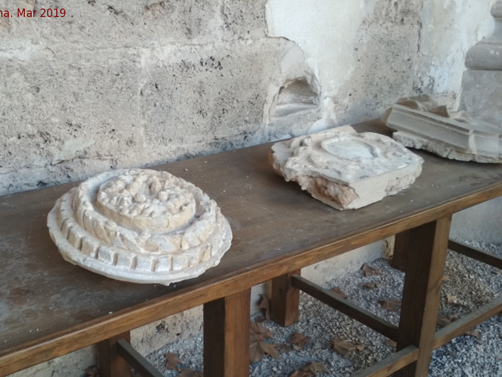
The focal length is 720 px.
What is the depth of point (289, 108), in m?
2.303
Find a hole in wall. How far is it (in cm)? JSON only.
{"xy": [295, 98], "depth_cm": 232.6}
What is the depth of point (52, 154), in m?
1.860
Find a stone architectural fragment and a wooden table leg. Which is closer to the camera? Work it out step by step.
Stone architectural fragment: at (140, 226), depth ≈ 147.0 cm
Wooden table leg: at (421, 290), depth ≈ 193.4 cm
Compare the depths: 147.0 < 193.4
Answer: stone architectural fragment
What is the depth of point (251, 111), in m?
2.172
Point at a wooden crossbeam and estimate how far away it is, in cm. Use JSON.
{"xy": [346, 307], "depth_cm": 216.0}
